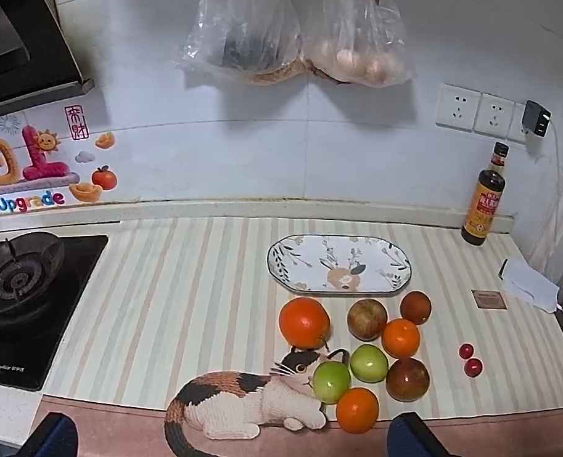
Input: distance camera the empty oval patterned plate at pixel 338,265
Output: Roughly 721 mm from the viewpoint.
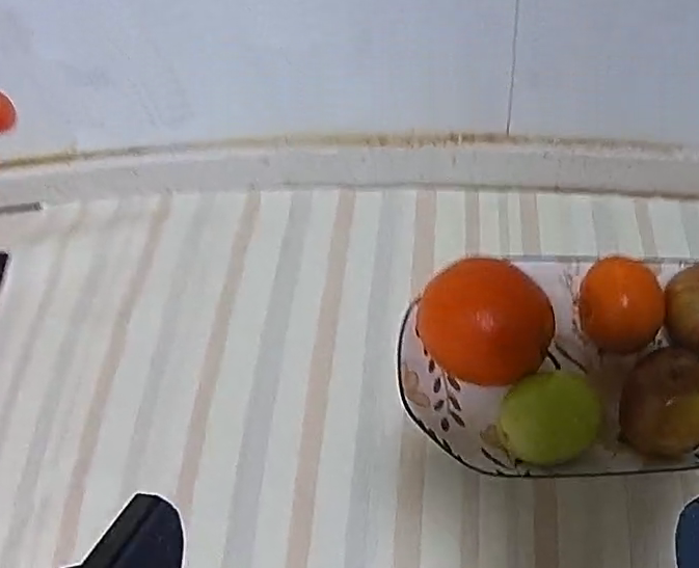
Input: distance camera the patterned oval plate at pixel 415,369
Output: Roughly 390 mm from the viewpoint.
